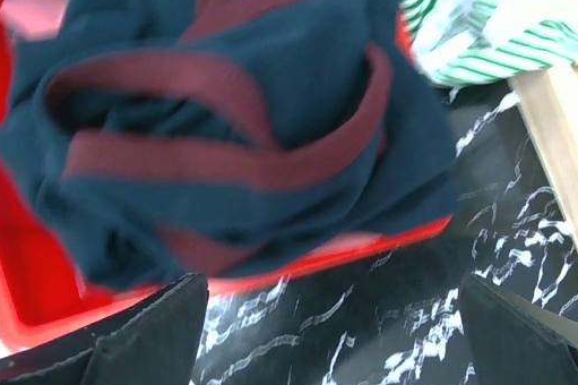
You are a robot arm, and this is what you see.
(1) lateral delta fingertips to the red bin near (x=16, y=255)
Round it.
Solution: left 8 inches
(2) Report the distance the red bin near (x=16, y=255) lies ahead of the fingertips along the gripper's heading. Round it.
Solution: roughly 3 inches
